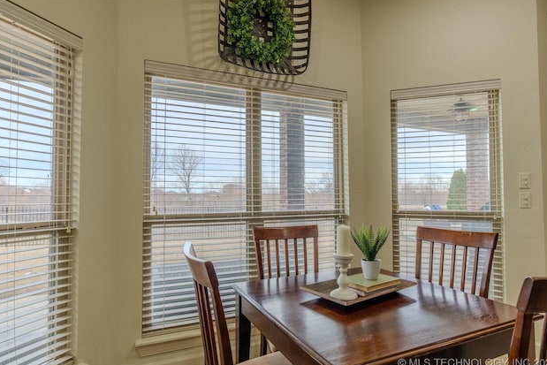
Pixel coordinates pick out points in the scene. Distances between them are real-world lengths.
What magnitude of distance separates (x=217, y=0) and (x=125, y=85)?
937mm

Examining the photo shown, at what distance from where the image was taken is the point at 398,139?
2.74m

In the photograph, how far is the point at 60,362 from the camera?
167 cm

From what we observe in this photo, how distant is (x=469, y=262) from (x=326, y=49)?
2.14 metres

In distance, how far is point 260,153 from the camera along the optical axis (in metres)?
2.48

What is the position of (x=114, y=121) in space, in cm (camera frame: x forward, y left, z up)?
(200, 102, 39)

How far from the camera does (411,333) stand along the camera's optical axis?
1061 millimetres

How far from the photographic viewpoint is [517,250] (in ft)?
7.62

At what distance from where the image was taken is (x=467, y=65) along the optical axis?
2.49 m

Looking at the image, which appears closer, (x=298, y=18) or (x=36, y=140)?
(x=36, y=140)

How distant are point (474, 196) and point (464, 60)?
111 centimetres

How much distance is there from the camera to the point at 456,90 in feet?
8.30

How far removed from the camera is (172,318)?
7.00ft

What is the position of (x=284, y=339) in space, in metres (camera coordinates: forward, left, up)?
(1.13, -0.04, -0.58)

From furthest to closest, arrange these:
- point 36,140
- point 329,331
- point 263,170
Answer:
point 263,170, point 36,140, point 329,331

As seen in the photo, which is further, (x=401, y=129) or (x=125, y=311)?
(x=401, y=129)

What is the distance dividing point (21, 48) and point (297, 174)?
1.90m

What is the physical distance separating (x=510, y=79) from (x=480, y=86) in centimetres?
20

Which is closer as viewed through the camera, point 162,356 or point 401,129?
point 162,356

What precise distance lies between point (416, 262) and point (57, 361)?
214 centimetres

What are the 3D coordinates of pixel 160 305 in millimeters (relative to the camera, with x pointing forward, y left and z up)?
(2114, 771, -839)

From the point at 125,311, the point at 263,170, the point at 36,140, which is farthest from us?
the point at 263,170

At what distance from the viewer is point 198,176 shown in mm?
2266
